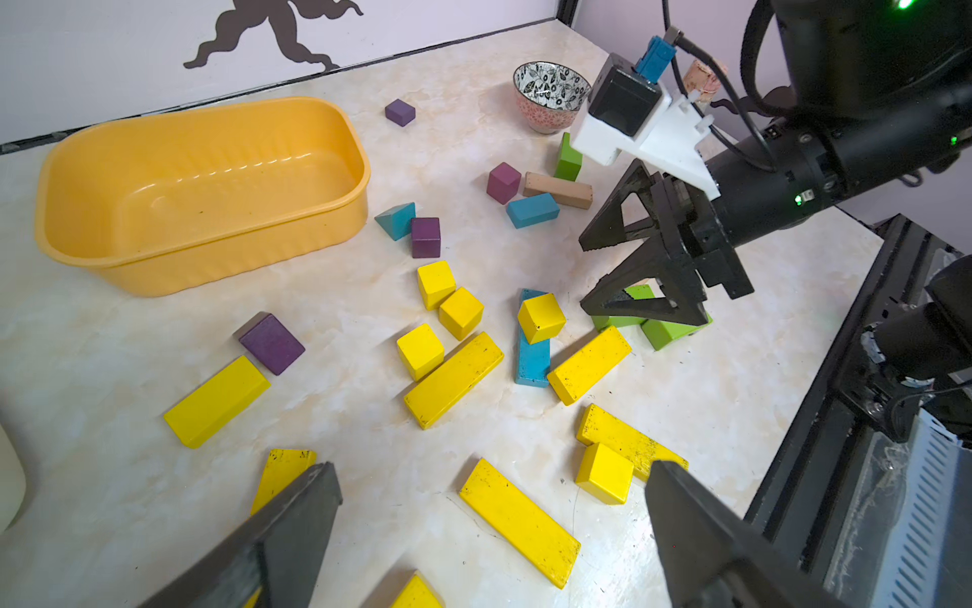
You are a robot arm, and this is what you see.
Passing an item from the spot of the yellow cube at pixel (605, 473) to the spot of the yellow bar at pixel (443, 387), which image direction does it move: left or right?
left
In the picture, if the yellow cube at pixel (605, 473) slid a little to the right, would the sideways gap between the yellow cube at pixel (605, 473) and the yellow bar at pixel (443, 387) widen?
yes
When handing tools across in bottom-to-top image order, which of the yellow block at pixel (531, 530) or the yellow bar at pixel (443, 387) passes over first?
the yellow block
